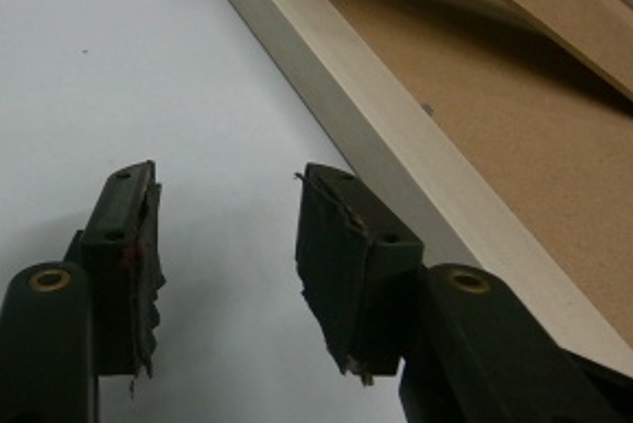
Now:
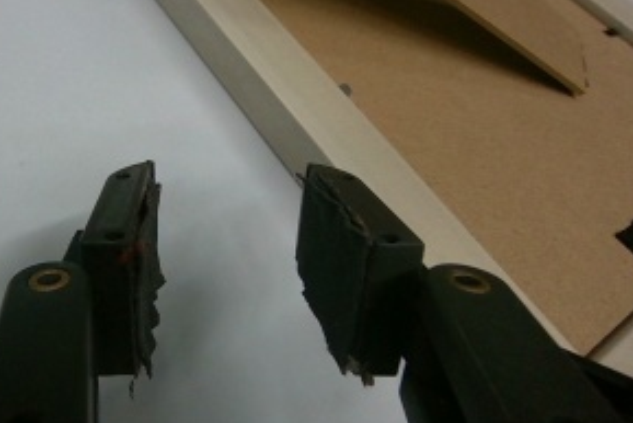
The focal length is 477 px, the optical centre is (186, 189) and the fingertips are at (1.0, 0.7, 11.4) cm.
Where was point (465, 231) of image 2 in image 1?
[551, 260]
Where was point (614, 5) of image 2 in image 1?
out of view
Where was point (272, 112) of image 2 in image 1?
[354, 128]
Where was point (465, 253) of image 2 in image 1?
[546, 281]
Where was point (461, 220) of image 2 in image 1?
[545, 248]
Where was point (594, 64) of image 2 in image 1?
out of view
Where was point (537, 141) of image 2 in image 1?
[623, 173]
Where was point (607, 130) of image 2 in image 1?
out of view
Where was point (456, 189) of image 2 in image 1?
[537, 217]
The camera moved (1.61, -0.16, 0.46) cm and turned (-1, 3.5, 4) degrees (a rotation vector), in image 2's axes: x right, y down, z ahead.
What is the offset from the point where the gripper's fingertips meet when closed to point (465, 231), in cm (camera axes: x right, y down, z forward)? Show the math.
Same point in image 1: (551, 260)
Lens distortion: small
With the camera's turn undone = (551, 260) rotated by (1, -3.5, -4) degrees = (510, 225)
Shift in x = 510 - 465 = 45 px
Pixels from centre = 510 - 186 = 324 px
Depth = (focal length * move right - pixels from centre * move ahead) / shift = (477 * 1.61 - 324 * 0.46) / 45 = (767.97 - 149.04) / 45 = 618.93 / 45 = 13.8 cm
Right of the camera = (x - centre x) * depth / focal length = (465 - 186) * 13.8 / 477 = 8.1 cm
Down from the camera = (y - centre y) * depth / focal length = (231 - 189) * 13.8 / 477 = 1.2 cm
Offset = (right, down, depth) - fingertips = (8.1, 1.2, 13.8) - (1.0, 0.7, 11.4) = (7.1, 0.5, 2.4) cm
Is that point where the fingertips would close? no
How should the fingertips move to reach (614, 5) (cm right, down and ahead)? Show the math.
Same point in image 1: out of view, so can't triangulate
Depth ~ 21.5 cm
Right of the camera ~ 19.5 cm
Down from the camera ~ -8.4 cm
Offset = (right, down, depth) - fingertips = (19.5, -8.4, 21.5) - (1.0, 0.7, 11.4) = (18.5, -9.1, 10.1) cm
Is that point where the fingertips would close? no
